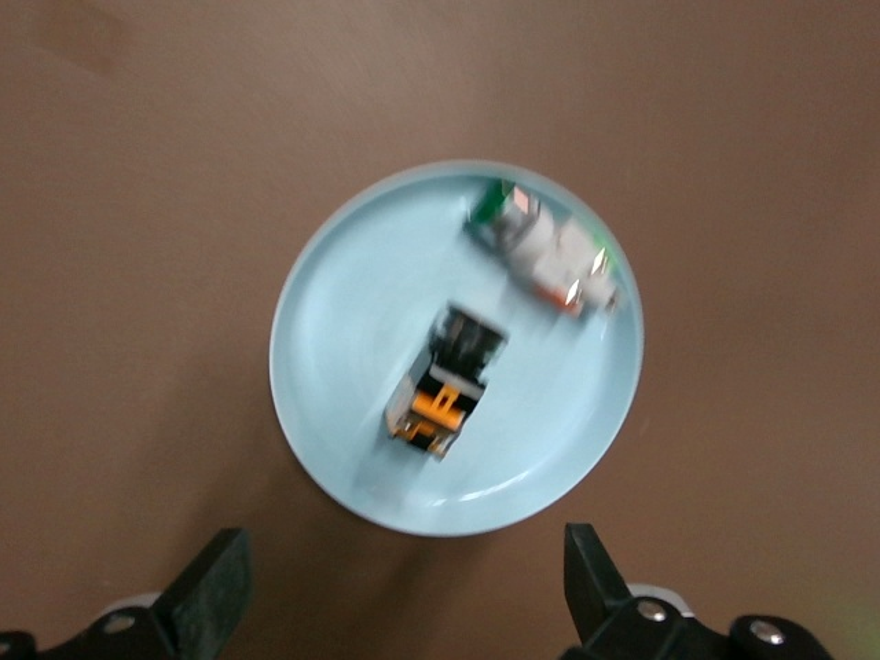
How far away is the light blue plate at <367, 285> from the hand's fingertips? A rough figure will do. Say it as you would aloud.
thirteen centimetres

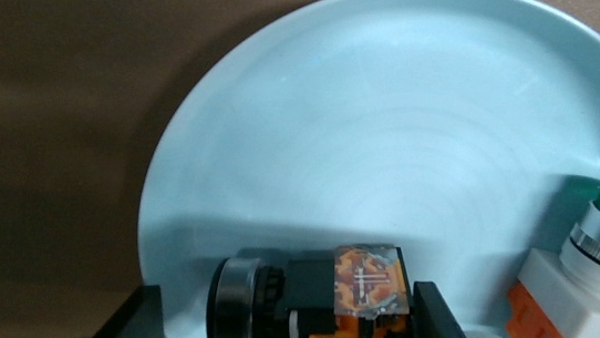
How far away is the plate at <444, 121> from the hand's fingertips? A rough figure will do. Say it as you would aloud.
nine centimetres

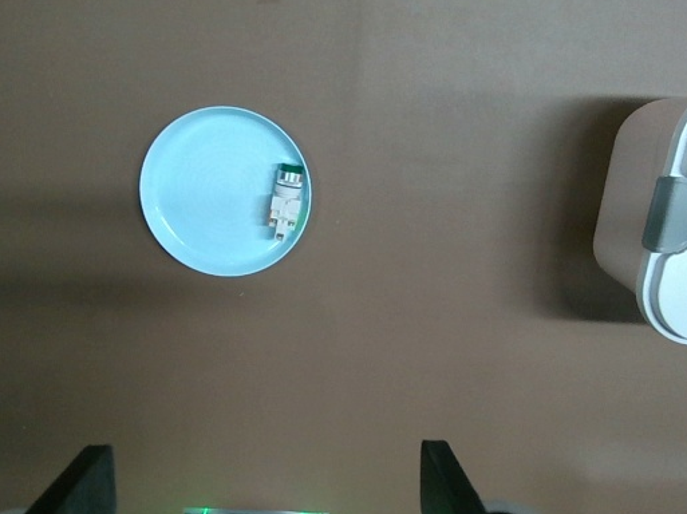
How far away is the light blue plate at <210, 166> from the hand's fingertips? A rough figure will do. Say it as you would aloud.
forty-four centimetres

